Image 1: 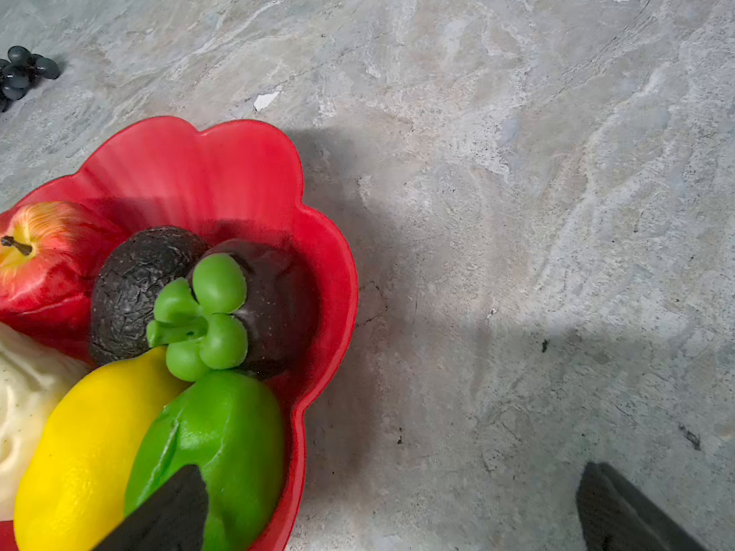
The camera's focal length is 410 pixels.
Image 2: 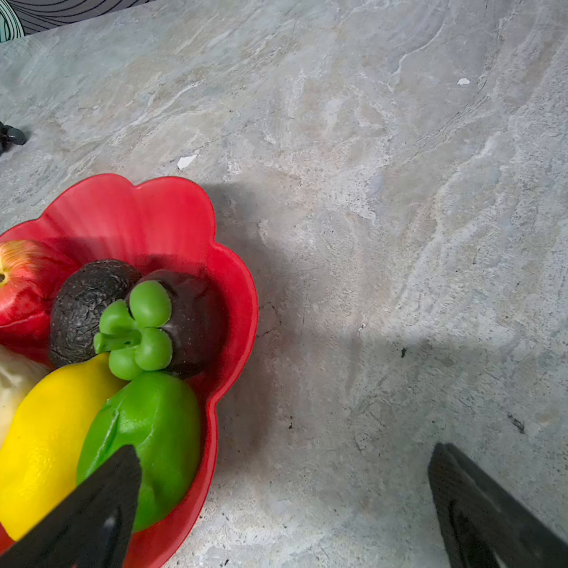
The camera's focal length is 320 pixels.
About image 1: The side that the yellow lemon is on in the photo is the left.
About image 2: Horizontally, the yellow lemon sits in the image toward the left.
